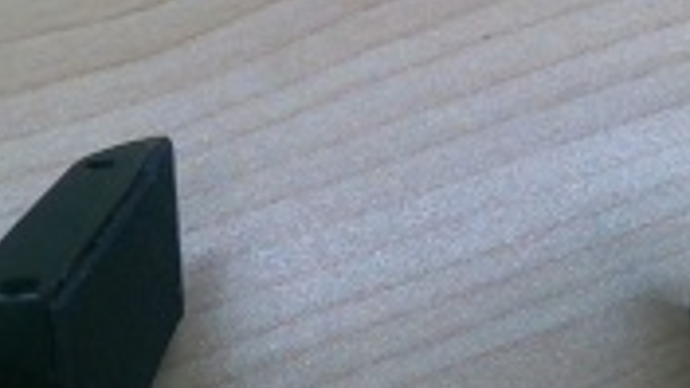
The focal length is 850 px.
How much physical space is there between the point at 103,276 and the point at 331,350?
0.042 metres

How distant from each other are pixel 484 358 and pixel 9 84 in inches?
3.09

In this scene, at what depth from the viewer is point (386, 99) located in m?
0.124

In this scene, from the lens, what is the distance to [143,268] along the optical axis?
0.272 feet

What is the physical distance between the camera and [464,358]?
10.7 centimetres

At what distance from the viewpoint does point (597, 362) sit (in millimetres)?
107

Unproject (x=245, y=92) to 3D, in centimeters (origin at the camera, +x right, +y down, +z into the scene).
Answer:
(-1.5, -1.5, 12.5)

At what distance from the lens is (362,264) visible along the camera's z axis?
0.370 ft

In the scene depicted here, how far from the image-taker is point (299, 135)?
0.398ft

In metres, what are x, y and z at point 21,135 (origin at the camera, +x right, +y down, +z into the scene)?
(-0.046, -0.008, 0.122)

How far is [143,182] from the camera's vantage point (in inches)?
3.34

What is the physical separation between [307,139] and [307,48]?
0.016 metres

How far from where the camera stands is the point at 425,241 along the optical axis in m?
0.114

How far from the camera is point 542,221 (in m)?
0.115

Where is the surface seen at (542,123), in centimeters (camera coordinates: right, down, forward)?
(2.9, -1.0, 12.2)

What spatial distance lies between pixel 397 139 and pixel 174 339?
0.134ft

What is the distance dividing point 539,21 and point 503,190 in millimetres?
30

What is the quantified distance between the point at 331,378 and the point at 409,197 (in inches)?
1.06
